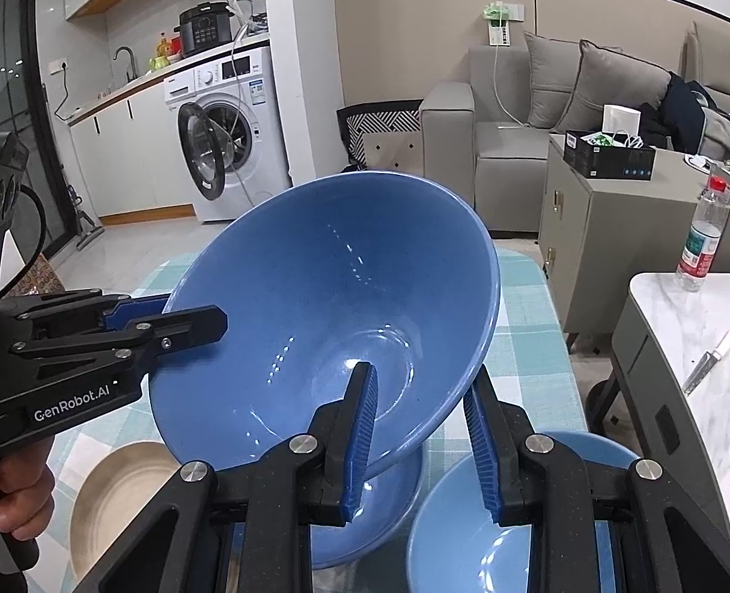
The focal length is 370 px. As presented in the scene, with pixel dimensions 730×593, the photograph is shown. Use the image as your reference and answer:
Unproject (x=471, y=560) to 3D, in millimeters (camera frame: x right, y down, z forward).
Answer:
(65, 183, 197)

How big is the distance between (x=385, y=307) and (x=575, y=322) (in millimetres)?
740

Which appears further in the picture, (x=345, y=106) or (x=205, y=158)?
(x=345, y=106)

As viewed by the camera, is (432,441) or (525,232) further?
(525,232)

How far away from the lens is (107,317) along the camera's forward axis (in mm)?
161

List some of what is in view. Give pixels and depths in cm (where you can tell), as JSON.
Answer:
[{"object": "beige plate", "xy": [112, 500]}, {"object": "blue plate", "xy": [599, 452], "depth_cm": 18.9}]

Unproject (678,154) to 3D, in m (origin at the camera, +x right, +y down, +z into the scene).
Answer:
(0.920, -0.427, 0.738)

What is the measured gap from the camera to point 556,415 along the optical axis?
11.84 inches

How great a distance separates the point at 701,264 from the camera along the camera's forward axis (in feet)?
1.487

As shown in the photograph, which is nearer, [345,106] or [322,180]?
[322,180]

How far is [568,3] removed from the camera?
117.7cm

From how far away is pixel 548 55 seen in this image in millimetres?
1192

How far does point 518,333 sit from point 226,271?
0.325 meters

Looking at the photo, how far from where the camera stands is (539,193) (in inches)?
45.58

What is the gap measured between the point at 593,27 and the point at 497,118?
0.769m

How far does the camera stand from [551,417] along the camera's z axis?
301 millimetres

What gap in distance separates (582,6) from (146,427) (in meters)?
2.211

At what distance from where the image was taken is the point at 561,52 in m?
1.163
